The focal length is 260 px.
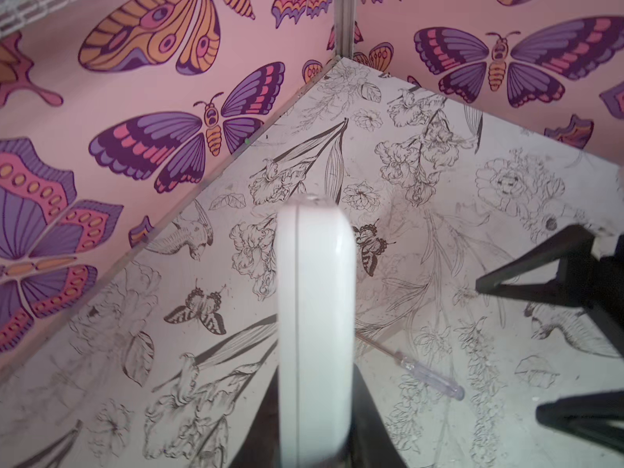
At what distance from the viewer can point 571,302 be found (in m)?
0.208

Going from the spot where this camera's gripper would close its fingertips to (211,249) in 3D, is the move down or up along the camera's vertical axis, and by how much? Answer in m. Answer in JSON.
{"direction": "up", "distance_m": 0.027}

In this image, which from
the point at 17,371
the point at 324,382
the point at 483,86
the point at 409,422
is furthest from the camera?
the point at 483,86

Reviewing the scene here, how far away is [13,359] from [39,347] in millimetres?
33

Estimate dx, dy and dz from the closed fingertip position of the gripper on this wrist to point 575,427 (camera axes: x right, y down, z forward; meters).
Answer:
(0.136, 0.045, 0.042)

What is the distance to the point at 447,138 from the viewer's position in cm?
48.9

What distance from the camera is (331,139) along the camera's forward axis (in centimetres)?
51.5

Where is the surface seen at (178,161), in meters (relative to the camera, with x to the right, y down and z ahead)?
(-0.234, -0.119, 0.465)

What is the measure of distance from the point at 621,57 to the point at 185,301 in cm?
74.5

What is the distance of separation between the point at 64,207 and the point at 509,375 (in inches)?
24.07

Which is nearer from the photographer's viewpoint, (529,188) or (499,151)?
(529,188)

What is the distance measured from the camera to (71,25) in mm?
286

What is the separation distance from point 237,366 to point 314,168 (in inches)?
12.80

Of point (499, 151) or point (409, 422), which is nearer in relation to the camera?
point (409, 422)

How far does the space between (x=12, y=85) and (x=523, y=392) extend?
64.7 cm

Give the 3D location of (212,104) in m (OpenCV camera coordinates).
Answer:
(-0.175, -0.213, 0.463)

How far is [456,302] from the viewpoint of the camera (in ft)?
1.182

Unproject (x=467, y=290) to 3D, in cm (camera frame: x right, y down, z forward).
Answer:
(21.7, 7.4, 36.7)

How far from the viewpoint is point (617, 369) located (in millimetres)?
311

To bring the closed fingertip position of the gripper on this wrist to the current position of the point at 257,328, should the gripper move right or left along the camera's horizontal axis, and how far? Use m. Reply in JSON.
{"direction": "left", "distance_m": 0.077}

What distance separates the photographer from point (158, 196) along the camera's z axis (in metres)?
0.466

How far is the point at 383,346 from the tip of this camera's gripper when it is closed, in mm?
282

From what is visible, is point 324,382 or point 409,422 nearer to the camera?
point 324,382

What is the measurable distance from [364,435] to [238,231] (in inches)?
16.04

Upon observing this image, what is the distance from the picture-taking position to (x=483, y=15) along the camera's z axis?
1.486 ft

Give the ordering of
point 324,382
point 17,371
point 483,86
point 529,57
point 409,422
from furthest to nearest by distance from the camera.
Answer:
1. point 483,86
2. point 529,57
3. point 17,371
4. point 409,422
5. point 324,382

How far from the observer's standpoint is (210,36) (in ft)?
1.329
